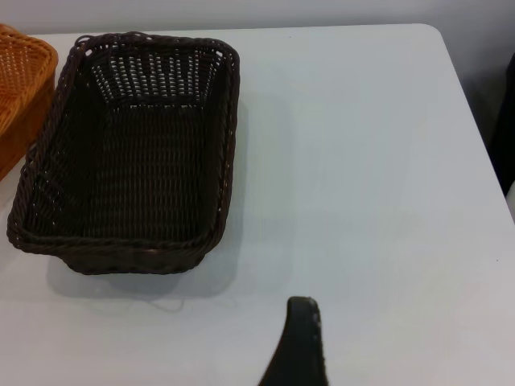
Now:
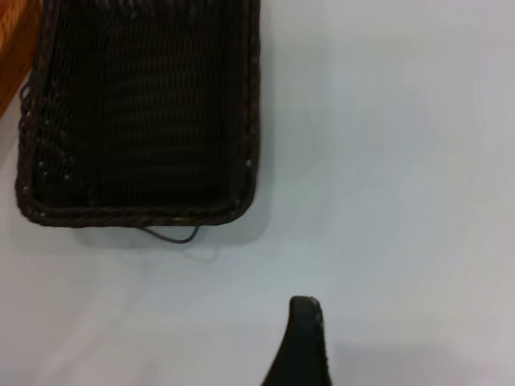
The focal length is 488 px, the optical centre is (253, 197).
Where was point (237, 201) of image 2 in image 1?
[207, 238]
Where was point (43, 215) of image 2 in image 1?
[28, 241]
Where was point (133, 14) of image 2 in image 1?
[132, 106]
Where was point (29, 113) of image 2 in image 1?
[32, 162]
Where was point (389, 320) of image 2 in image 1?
[341, 369]
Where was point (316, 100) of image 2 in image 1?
[283, 178]
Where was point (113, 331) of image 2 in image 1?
[72, 370]
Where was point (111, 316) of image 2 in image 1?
[72, 355]
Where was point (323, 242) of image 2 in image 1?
[282, 295]
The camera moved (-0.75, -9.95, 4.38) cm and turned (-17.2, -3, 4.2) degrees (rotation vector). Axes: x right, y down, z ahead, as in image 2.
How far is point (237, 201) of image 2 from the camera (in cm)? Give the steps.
In image 1: (207, 238)
Lens distortion: small
Without the rotation = (207, 238) rotated by (17.2, 3, -4.2) degrees = (230, 92)
Shift in y = 92 - 201 = -109 px
Pixels from centre = 92 - 197 = -105 px
Depth = (focal length * move down - pixels from centre * move ahead) / shift = (488 * (-9.95) - (-105) * 4.38) / (-109) = (-4855.6 - (-459.9)) / (-109) = -4395.7 / (-109) = 40.3 cm
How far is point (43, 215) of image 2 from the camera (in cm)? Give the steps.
In image 1: (28, 241)
Lens distortion: small
Without the rotation = (28, 241) rotated by (17.2, 3, -4.2) degrees = (54, 109)
Shift in y = 109 - 215 = -106 px
Pixels from centre = 109 - 197 = -88 px
Depth = (focal length * move down - pixels from centre * move ahead) / shift = (488 * (-9.95) - (-88) * 4.38) / (-106) = (-4855.6 - (-385.44)) / (-106) = -4470.16 / (-106) = 42.2 cm
